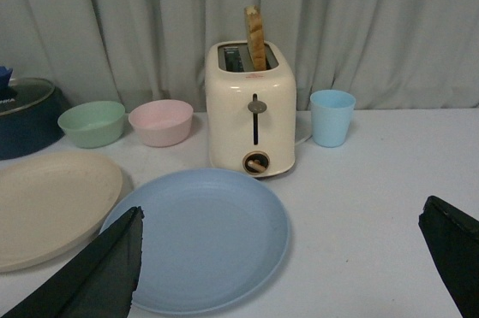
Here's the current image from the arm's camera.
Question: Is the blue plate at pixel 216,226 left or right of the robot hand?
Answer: Left

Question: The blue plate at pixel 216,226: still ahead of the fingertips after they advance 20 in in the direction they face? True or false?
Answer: False

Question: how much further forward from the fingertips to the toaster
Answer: 12.9 in

